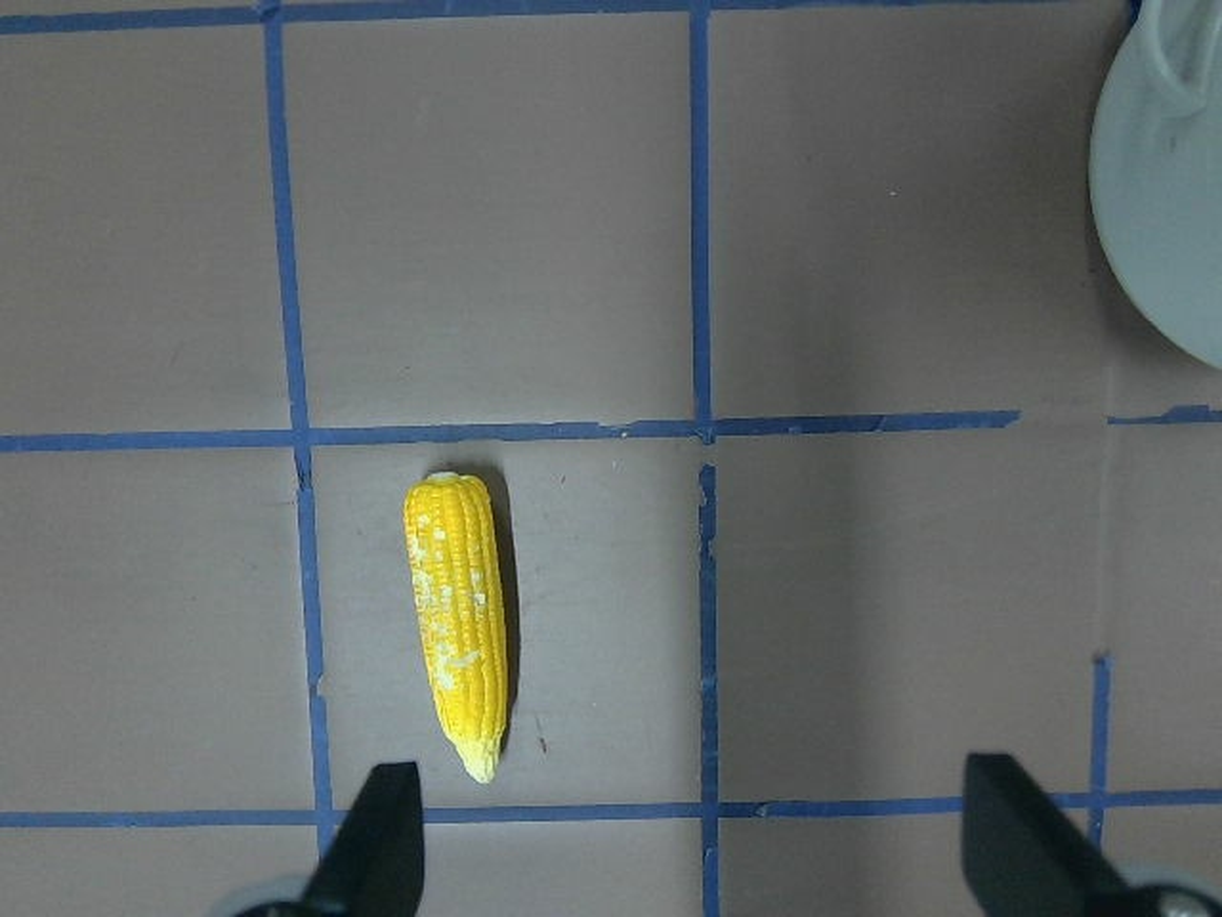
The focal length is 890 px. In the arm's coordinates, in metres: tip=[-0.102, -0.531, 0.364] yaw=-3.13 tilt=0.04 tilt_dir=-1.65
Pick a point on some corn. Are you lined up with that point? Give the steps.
Corn: pixel (447, 507)
Going straight down, the gripper lands at: (639, 515)
Error right in the image ≈ -0.106 m
Error up in the image ≈ 0.013 m
Image right, in the arm's axes = (cos(yaw), sin(yaw)) = (cos(-3.13), sin(-3.13)) = (-1.000, -0.012)
Image up, in the arm's axes = (-sin(yaw), cos(yaw)) = (0.012, -1.000)
Move = error right · image right + error up · image up = -0.106 · (-1.000, -0.012) + 0.013 · (0.012, -1.000) = (0.106, -0.012) m
Target = tip + move = (-0.102, -0.531) + (0.106, -0.012) = (0.004, -0.543) m
Distance to move = √(0.106² + (-0.012)²) = 0.107 m
Lined up (within 0.02 m)? 0.107 ≥ 0.02, so no
